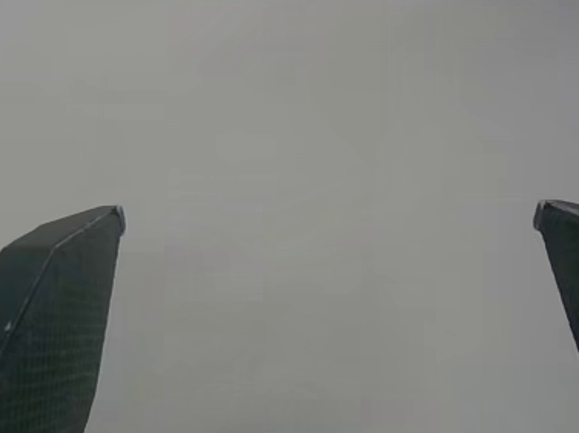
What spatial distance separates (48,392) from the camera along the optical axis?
6.9cm

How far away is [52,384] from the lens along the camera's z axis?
0.070 meters

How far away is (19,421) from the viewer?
62mm

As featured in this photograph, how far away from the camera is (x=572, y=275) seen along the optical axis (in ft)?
0.314
